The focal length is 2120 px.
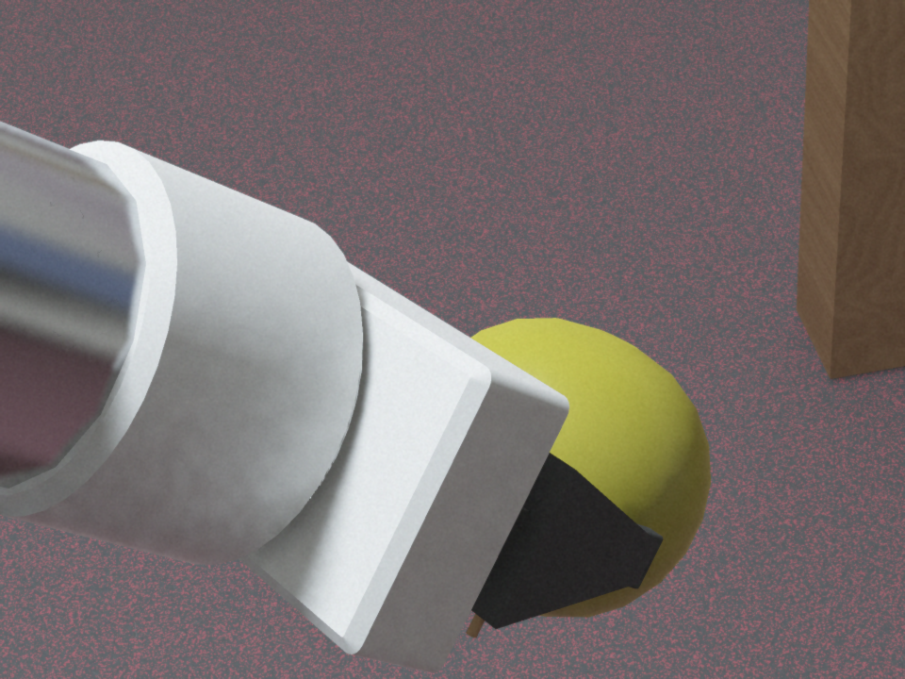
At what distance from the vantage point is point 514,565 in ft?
1.232

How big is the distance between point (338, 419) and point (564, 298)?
4.988 feet

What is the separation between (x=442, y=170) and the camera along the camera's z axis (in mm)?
2040

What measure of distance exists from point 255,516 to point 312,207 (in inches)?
65.21

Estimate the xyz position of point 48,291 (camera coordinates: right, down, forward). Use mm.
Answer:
(-62, -7, 328)

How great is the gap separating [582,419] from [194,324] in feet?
0.334

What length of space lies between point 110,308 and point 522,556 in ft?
0.289

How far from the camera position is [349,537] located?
361mm

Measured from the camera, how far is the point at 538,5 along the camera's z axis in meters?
2.257

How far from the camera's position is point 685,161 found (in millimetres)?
2022

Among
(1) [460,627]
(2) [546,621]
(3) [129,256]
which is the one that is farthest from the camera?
(2) [546,621]

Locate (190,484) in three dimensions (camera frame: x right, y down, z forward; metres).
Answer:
(-0.043, 0.024, 0.352)

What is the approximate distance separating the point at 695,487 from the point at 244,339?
0.120 meters

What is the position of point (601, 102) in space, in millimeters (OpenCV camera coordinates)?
(148, -236, 2109)

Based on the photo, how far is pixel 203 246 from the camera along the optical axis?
13.66 inches

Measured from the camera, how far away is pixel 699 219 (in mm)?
1952

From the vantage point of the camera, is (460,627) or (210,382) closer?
(210,382)

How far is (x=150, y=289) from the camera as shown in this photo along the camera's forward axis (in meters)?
0.339

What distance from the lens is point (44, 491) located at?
0.346 meters

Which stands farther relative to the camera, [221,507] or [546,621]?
[546,621]

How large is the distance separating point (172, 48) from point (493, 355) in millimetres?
1917

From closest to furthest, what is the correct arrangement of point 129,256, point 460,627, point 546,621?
point 129,256
point 460,627
point 546,621
